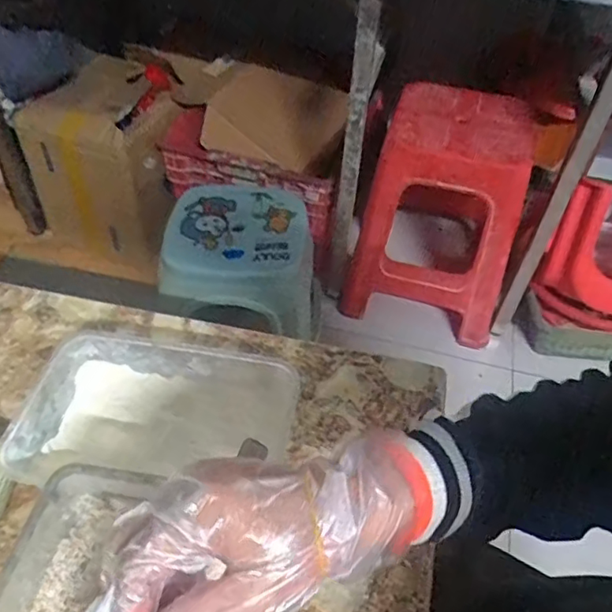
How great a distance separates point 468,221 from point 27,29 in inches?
40.31

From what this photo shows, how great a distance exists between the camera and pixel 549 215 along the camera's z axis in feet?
3.551

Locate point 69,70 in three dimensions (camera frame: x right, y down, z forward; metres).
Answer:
(-0.492, -0.491, 1.183)

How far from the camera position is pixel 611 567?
0.489 meters

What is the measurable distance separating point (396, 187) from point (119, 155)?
1.809ft

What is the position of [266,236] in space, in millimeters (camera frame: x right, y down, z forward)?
(-69, -122, 1006)

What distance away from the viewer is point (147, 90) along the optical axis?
122.9 cm

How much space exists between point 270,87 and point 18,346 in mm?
885

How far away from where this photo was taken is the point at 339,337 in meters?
1.276

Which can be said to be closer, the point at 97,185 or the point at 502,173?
the point at 502,173

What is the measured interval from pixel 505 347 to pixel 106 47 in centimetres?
106.0

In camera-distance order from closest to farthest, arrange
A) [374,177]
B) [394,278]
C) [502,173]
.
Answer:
[502,173] < [374,177] < [394,278]

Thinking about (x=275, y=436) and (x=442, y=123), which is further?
(x=442, y=123)

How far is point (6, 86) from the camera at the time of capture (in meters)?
1.122

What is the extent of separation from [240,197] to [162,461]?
69.0 centimetres

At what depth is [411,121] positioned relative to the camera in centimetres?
106.9

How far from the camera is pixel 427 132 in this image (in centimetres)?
99.1

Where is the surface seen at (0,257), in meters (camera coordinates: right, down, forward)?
(-0.739, -0.117, 1.374)

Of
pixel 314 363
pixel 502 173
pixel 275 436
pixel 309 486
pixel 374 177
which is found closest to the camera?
pixel 309 486

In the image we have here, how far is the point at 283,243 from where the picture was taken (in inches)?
39.42

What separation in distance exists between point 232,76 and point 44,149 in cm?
43.1

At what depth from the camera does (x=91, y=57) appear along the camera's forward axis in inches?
46.87

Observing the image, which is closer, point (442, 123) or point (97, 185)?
point (442, 123)
